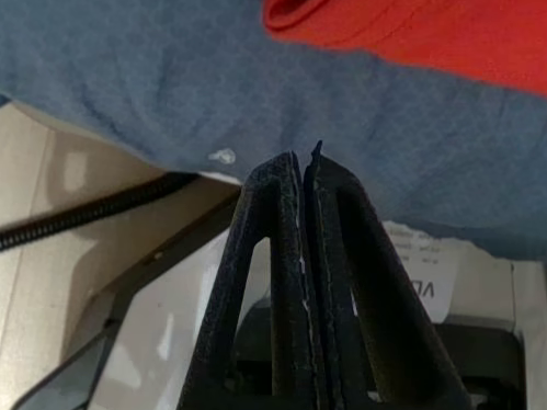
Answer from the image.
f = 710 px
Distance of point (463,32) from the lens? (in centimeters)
Point (463,32) sits 21.1 cm from the camera.
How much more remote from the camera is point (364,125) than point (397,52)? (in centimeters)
Point (364,125) sits deeper in the scene than point (397,52), by 4.8 cm.
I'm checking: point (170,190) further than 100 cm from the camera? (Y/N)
N
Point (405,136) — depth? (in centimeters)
Measured from the camera, point (405,136) is 26.5 cm away.
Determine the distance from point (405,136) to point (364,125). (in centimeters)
The straight-line distance between point (405,136) and point (364,125) is 1.7 cm.
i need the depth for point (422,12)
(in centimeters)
As far as I can tell, point (422,12) is 18.7 cm from the camera.
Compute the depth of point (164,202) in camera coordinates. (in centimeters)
The depth of point (164,202) is 77.2 cm.
